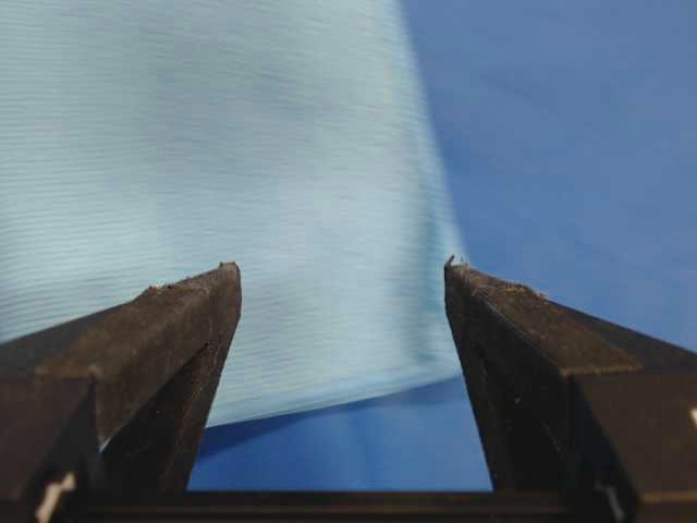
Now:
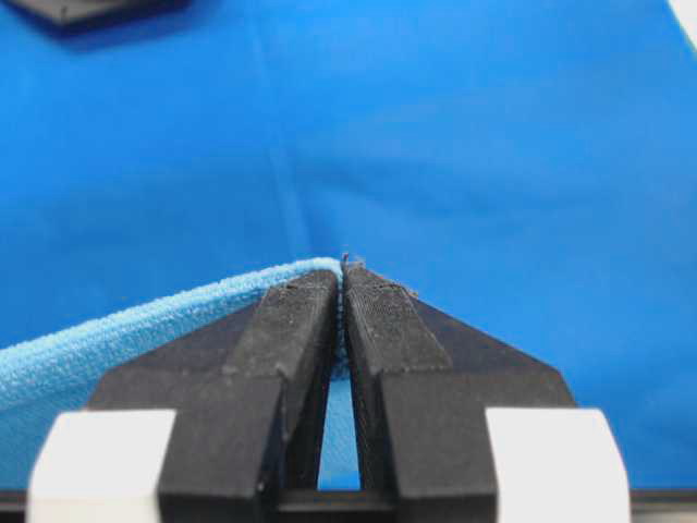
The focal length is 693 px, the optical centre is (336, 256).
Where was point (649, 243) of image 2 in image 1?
out of view
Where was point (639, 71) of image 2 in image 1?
out of view
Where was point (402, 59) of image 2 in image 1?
out of view
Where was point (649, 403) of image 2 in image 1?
out of view
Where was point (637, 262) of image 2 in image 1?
out of view
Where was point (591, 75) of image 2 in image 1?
out of view
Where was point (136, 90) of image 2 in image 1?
out of view
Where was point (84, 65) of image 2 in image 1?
out of view
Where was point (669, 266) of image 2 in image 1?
out of view
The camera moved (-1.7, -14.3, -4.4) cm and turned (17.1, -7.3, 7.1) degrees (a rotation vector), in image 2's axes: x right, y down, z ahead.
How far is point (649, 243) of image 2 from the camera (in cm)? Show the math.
In image 1: out of view, so can't triangulate
Depth by eye ≈ 34.3 cm
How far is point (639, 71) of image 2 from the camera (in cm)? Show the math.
In image 1: out of view, so can't triangulate
Depth by eye ≈ 38.6 cm
